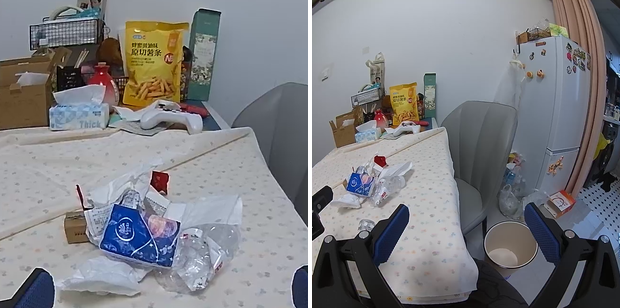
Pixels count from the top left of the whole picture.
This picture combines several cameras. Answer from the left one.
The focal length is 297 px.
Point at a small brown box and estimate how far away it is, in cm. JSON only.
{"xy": [77, 227], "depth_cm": 33.4}
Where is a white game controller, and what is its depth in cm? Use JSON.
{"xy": [172, 116], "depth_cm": 72.0}
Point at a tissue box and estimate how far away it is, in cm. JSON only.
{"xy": [79, 112], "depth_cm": 66.5}
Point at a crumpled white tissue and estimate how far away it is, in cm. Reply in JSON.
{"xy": [102, 281], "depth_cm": 25.2}
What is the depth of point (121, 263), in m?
0.282
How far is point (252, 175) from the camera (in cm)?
54.7
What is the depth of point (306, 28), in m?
1.045
